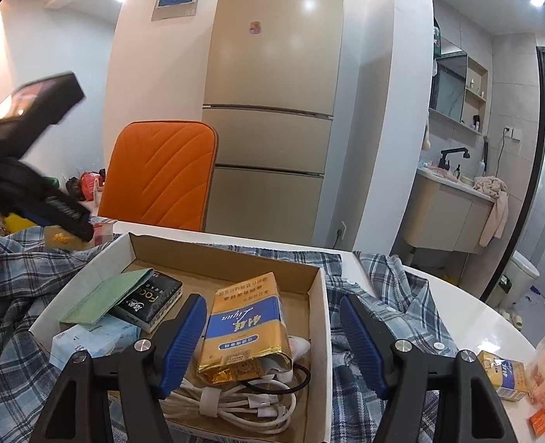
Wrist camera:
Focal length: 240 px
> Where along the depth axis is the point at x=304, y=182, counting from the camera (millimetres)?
965 millimetres from the camera.
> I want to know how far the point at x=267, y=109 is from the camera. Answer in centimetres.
Depth: 85.2 centimetres.
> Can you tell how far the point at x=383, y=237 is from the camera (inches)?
It's 45.5 inches away.
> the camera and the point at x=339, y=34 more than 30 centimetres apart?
Yes
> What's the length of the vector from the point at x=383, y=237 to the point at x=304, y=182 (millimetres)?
About 545 millimetres.
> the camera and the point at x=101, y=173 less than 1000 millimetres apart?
No
